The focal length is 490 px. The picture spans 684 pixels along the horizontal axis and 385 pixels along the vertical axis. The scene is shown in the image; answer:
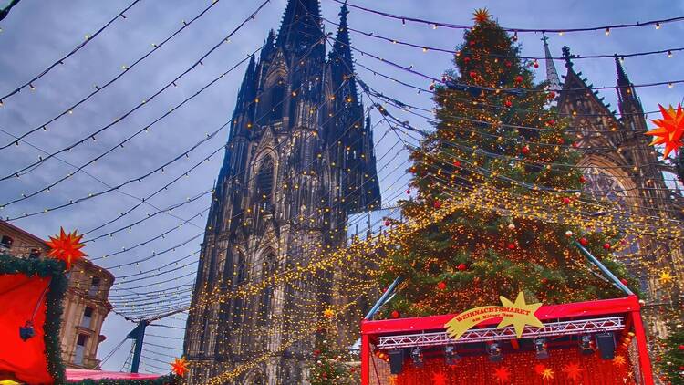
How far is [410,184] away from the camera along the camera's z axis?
37.0 feet

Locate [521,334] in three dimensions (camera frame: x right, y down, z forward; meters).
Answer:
(2.69, 2.13, 7.38)

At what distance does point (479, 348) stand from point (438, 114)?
200 inches

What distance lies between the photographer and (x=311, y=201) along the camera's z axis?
2716cm

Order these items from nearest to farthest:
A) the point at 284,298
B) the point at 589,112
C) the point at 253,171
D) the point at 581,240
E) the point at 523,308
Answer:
the point at 523,308
the point at 581,240
the point at 589,112
the point at 284,298
the point at 253,171

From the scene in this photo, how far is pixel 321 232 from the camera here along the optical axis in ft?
87.0

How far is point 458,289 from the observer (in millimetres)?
9586

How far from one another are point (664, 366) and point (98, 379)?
315 inches

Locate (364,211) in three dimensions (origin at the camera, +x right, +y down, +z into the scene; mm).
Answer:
(1334, 1116, 29328)

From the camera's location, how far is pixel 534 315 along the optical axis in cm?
742

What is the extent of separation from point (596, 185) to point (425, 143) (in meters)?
8.72

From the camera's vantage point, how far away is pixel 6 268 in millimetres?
5238

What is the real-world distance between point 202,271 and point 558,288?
22.9 meters

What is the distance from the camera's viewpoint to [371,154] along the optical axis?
38156 millimetres

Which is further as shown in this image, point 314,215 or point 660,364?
point 314,215

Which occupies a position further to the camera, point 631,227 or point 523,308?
point 631,227

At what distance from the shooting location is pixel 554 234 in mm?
9445

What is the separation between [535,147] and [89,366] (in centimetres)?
2224

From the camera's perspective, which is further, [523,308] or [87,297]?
[87,297]

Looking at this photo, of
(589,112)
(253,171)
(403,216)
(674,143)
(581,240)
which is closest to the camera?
(674,143)

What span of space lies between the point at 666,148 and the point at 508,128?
19.3 ft

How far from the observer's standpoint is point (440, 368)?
32.2ft

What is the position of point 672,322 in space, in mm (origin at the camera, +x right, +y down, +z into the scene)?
(5461, 2147, 8117)
